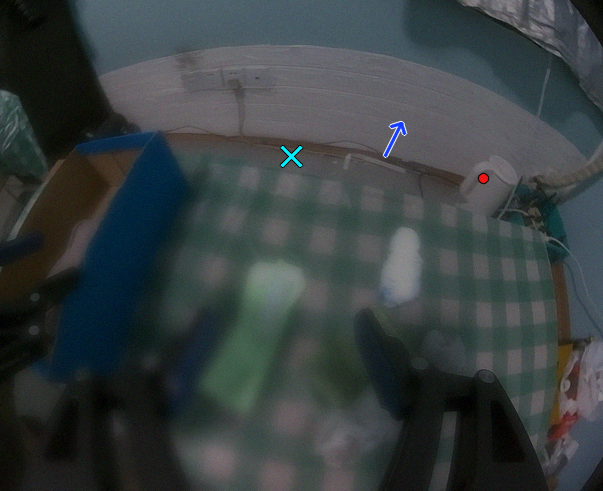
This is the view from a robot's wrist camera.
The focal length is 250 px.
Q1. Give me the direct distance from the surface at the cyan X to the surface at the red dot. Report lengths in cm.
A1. About 67.9 centimeters.

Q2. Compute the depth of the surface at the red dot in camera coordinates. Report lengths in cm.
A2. About 59.6 centimeters.

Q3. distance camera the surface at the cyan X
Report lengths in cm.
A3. About 90.3 centimeters.

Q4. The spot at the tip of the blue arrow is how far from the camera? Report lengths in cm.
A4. About 72.0 centimeters.

